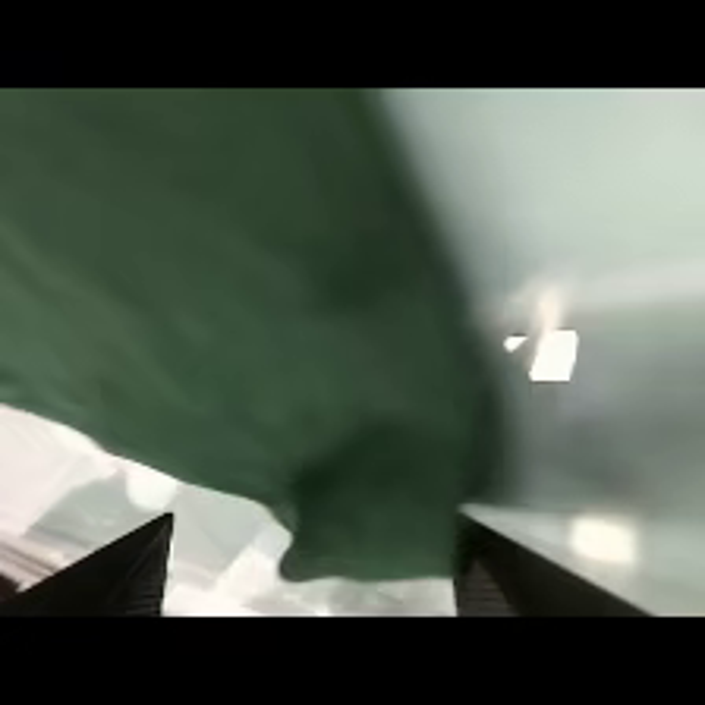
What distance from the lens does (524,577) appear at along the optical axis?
0.494 ft

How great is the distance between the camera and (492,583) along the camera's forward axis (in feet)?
0.538

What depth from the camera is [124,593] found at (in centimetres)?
15.3

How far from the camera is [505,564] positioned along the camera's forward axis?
159 mm

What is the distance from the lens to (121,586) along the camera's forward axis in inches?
5.95

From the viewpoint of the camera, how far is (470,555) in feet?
0.579

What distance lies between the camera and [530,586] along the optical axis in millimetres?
146

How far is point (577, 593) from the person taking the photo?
14.2 centimetres

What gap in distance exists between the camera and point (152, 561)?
0.172 meters
